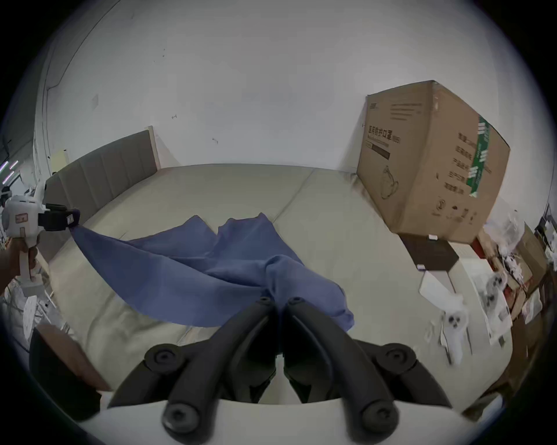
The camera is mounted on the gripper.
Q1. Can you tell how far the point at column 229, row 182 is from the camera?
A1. around 765 millimeters

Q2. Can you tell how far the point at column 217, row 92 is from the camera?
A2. around 766 millimeters

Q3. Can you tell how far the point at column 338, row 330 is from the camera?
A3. around 61 millimeters

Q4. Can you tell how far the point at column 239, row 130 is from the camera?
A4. around 910 millimeters

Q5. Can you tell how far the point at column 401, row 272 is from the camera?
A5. around 336 millimeters

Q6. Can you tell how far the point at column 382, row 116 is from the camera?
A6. around 530 millimeters

